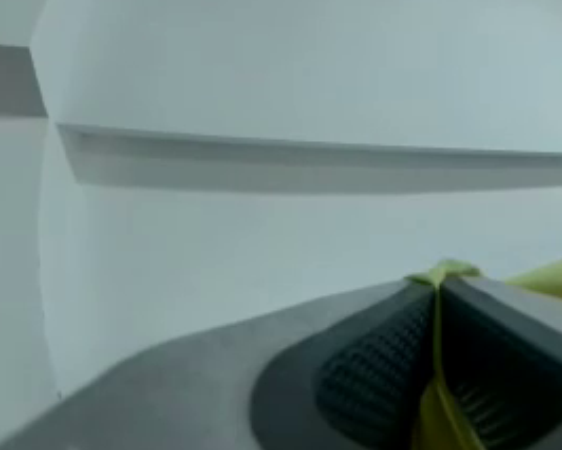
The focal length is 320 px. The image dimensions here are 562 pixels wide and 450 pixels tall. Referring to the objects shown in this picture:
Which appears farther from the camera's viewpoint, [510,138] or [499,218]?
[499,218]

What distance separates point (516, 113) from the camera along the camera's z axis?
922mm

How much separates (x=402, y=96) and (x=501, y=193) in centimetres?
63.0

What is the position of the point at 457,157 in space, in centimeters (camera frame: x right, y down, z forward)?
(65.8, -24.0, 108.1)

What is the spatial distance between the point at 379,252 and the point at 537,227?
0.76 meters

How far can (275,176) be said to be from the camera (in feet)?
3.50

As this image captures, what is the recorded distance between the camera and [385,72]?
90.1cm

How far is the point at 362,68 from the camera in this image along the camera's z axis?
2.946 ft

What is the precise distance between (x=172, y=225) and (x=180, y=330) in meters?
0.32

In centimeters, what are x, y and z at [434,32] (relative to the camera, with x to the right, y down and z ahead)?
(49.3, -67.3, 89.4)

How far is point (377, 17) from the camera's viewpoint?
0.89 metres

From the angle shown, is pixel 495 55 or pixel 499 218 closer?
pixel 495 55

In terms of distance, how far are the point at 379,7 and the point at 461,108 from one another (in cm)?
46.9

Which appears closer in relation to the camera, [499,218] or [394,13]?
[394,13]

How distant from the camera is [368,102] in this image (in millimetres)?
904

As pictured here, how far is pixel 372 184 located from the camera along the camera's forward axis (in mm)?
1078

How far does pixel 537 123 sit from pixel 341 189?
84.1 centimetres

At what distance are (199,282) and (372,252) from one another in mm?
555

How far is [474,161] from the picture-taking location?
1081mm

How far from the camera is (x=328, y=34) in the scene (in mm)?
887

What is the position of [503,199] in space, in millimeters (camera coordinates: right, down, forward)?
(885, -60, 1097)
